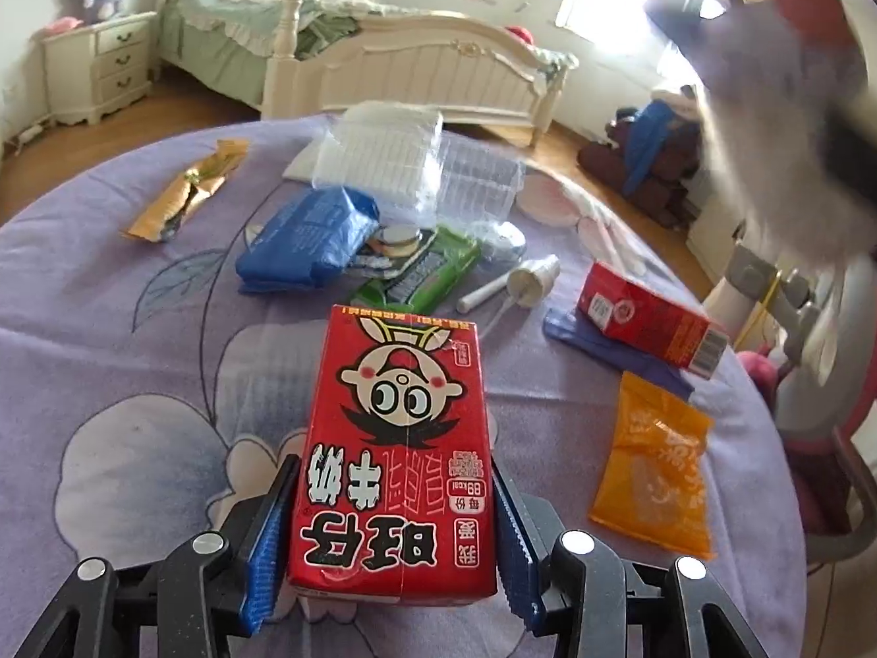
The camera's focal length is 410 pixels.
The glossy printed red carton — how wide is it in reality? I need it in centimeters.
Roughly 4.8 centimeters.
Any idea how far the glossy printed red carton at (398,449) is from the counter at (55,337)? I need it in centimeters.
About 15.3 centimeters, straight-line.
